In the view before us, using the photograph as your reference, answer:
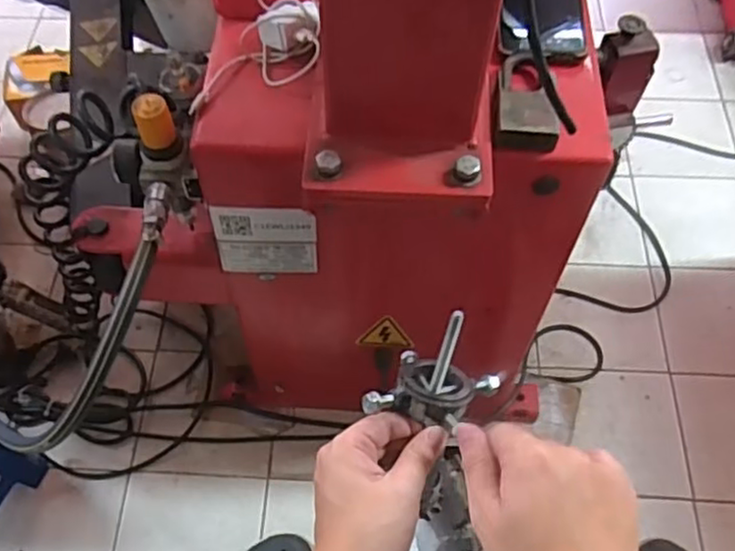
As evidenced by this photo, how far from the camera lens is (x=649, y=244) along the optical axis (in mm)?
1232

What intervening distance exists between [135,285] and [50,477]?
538 mm

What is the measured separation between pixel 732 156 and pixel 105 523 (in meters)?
1.30

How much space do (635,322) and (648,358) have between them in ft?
0.24

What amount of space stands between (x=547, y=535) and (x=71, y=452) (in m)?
0.84

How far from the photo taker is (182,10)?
808 millimetres

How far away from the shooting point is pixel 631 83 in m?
1.17

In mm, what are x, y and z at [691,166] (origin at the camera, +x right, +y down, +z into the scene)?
(608, -195, 1354)

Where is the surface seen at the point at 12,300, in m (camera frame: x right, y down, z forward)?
(-0.553, 0.043, 1.026)

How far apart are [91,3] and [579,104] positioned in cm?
75.4

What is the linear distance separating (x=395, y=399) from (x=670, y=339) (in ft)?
2.75

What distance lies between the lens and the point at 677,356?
1097mm

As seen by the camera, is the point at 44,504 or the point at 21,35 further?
the point at 21,35

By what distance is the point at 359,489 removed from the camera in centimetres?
37.4

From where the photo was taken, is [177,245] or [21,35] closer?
[177,245]

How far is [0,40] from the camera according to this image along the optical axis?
1.60 meters

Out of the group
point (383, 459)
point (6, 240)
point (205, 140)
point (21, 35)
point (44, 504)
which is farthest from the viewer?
point (21, 35)

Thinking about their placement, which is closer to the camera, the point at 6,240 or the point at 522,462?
the point at 522,462

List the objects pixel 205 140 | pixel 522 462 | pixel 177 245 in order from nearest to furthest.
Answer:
1. pixel 522 462
2. pixel 205 140
3. pixel 177 245

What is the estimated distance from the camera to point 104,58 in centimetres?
93.6

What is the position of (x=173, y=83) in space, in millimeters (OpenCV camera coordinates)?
(-197, -187, 703)

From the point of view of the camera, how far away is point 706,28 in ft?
5.20

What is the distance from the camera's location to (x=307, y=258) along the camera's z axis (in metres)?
0.71
